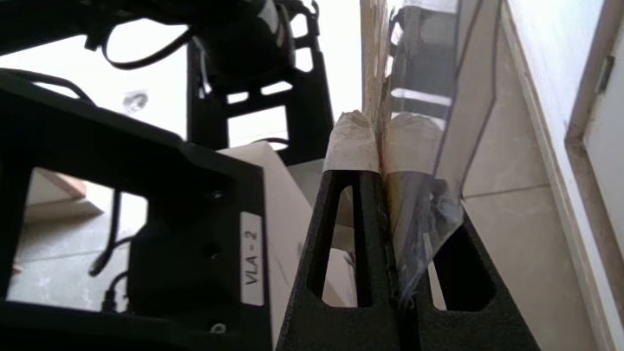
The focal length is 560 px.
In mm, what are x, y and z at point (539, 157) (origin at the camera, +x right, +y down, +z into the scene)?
(590, -47, 1439)

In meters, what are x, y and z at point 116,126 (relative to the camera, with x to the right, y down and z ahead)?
(-0.070, -0.018, 0.207)

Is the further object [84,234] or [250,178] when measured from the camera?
[84,234]

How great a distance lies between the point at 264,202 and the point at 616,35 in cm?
90.7

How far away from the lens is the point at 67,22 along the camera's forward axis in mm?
471

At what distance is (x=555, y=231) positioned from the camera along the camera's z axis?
1.339 meters

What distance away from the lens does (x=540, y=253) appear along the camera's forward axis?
1327 mm

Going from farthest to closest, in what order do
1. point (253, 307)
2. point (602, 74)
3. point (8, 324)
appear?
point (602, 74)
point (253, 307)
point (8, 324)

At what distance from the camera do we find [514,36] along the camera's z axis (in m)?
1.561

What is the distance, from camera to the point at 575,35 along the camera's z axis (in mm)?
1047

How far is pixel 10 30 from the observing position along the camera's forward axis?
47.5 cm

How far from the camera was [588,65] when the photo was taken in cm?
101.6

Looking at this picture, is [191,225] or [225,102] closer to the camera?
[191,225]

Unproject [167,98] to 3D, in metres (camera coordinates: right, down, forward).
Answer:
(-0.446, -0.243, 1.790)

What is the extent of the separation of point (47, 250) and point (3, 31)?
1.397 meters

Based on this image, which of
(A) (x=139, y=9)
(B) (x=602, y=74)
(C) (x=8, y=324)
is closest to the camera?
(C) (x=8, y=324)

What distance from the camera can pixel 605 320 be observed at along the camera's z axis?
1150 mm

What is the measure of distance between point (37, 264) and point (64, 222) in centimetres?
14.1

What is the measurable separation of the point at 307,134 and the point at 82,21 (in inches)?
8.74

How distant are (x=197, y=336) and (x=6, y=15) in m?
0.384

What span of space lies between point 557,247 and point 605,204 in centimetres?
21.1

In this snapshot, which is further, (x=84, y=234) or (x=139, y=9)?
(x=84, y=234)

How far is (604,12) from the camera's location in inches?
35.35
